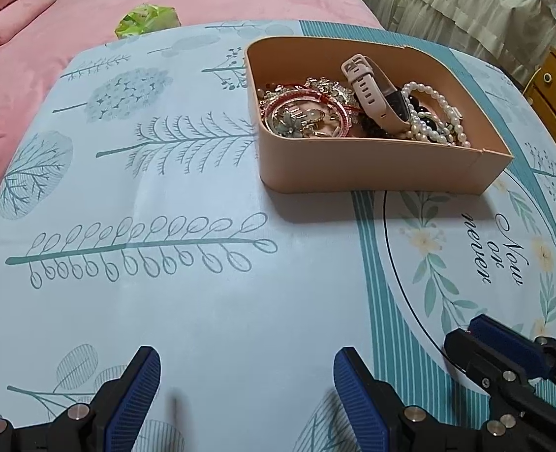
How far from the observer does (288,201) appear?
186 millimetres

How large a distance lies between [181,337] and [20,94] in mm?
775

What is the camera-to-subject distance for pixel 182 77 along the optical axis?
25.4 centimetres

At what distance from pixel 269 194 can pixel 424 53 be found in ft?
0.668

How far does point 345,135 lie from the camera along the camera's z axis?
7.80 inches

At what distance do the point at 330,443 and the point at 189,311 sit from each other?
0.101 m

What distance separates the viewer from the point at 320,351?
0.143 m

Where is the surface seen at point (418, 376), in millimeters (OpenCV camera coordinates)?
(80, 78, 138)

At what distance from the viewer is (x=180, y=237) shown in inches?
6.66

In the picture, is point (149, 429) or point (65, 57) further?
point (65, 57)

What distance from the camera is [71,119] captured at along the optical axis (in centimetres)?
22.8

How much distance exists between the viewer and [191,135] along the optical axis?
0.212 m

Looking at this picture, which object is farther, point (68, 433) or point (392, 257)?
point (392, 257)

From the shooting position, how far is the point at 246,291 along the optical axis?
0.512 ft

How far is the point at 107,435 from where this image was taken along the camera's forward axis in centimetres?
5.5

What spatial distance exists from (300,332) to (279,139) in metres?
0.098

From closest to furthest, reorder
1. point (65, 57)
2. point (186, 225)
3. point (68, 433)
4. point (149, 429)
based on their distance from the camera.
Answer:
1. point (68, 433)
2. point (149, 429)
3. point (186, 225)
4. point (65, 57)

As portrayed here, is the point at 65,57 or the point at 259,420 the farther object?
the point at 65,57

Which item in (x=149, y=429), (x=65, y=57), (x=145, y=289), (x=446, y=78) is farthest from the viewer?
(x=65, y=57)

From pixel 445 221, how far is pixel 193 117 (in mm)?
200

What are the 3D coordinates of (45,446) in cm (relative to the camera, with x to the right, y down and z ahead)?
(-6.2, 5.7, 4.6)

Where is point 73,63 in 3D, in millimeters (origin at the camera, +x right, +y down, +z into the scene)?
(-255, -232, 292)

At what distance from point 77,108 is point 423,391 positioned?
1.187 feet
